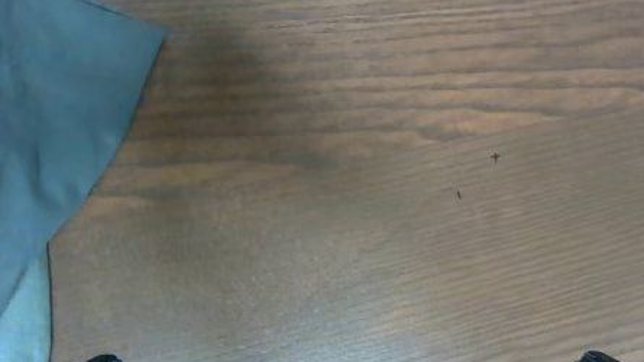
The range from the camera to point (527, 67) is 0.33 meters.
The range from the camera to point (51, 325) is 0.25 meters.
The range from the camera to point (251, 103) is 0.29 meters.
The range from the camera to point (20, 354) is 0.23 meters.
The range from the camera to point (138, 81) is 0.28 meters.
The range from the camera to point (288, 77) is 0.30 meters.
